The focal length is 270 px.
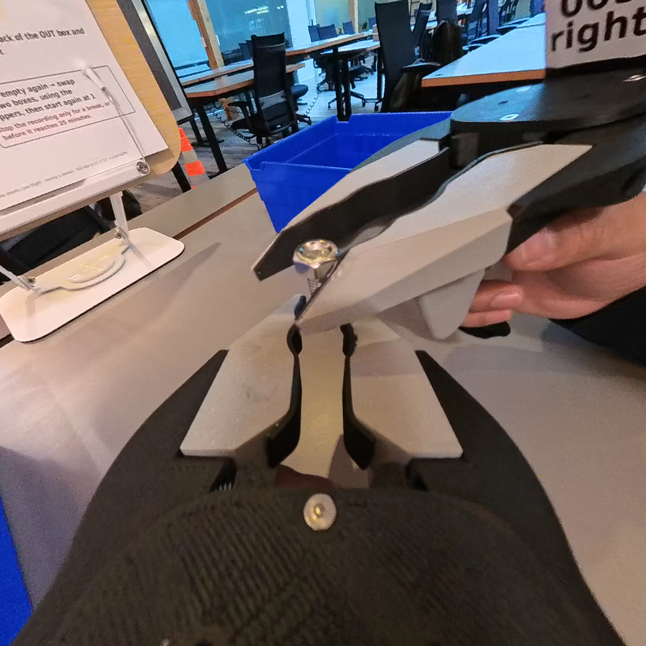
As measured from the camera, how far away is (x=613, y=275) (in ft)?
0.400

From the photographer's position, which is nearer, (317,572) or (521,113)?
(317,572)

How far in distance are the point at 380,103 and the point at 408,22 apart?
274.4 centimetres

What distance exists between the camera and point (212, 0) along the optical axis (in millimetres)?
4876

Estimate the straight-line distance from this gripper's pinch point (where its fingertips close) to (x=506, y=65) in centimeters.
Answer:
183.1

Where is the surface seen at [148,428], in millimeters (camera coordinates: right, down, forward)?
(-44, 26, 68)

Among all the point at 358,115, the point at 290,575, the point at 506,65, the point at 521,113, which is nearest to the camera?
the point at 290,575

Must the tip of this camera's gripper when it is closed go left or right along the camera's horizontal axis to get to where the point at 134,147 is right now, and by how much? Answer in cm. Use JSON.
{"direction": "left", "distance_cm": 21.2}

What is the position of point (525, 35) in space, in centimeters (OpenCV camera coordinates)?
(145.2, -206.8, 194.7)

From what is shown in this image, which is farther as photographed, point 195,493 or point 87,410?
point 87,410

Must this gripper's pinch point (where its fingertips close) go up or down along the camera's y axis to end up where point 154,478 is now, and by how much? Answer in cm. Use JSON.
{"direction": "down", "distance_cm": 4.8}

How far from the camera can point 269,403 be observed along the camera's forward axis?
75 millimetres

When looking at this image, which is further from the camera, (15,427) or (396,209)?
(15,427)

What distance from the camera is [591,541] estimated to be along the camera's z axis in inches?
5.49

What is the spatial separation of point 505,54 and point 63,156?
2.212m

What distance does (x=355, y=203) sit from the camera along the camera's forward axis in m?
0.113

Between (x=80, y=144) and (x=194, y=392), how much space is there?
1.143ft

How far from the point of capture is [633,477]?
0.507 ft

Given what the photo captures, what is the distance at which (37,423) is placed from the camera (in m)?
0.236

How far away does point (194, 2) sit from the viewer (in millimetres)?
4113

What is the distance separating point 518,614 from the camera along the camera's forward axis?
0.128ft

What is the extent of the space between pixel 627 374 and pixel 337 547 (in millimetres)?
261

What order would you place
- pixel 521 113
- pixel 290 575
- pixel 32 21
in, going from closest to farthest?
1. pixel 290 575
2. pixel 521 113
3. pixel 32 21

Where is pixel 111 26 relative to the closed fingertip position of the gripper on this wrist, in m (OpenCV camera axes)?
(-0.215, -0.286, 0.122)

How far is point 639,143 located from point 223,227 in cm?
46.2

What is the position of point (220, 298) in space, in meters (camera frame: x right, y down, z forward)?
(-0.122, -0.029, 0.321)

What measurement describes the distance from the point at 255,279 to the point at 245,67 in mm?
4836
